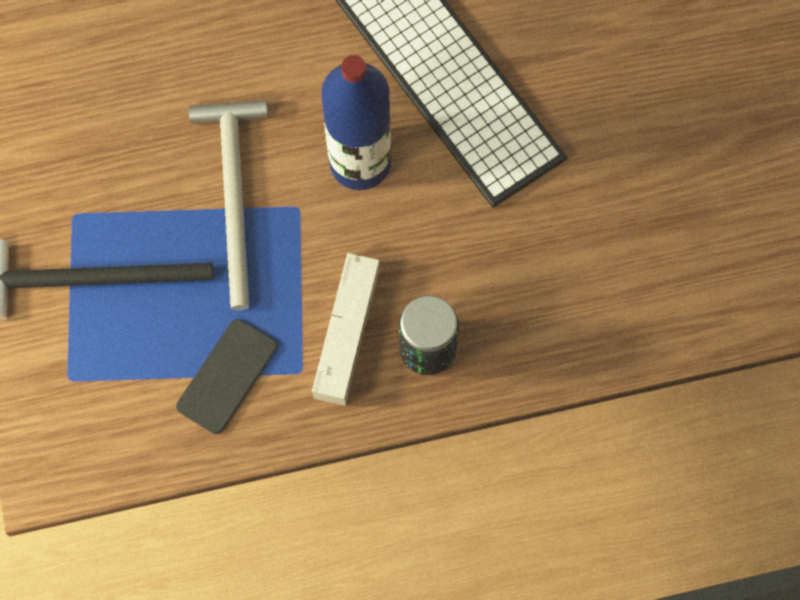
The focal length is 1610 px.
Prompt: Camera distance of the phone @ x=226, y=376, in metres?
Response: In this image, the depth of the phone @ x=226, y=376 is roughly 2.20 meters.

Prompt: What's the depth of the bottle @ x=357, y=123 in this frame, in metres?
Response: The distance from the camera to the bottle @ x=357, y=123 is 2.06 meters.

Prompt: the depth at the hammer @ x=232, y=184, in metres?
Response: The hammer @ x=232, y=184 is at a depth of 2.26 meters.

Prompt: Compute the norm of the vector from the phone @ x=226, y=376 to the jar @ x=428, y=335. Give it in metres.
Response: The distance from the phone @ x=226, y=376 to the jar @ x=428, y=335 is 0.30 meters.

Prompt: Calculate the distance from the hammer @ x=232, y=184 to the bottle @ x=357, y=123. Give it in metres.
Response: From the hammer @ x=232, y=184 to the bottle @ x=357, y=123 it is 0.28 meters.

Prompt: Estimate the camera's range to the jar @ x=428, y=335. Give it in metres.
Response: The depth of the jar @ x=428, y=335 is 2.09 meters.

